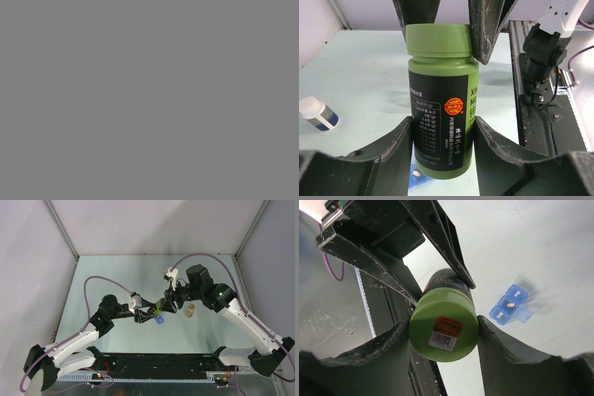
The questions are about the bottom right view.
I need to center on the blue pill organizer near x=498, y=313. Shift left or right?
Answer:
right
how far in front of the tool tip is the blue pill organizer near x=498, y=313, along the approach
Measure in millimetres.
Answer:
140
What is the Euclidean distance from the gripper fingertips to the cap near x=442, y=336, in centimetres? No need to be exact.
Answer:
2
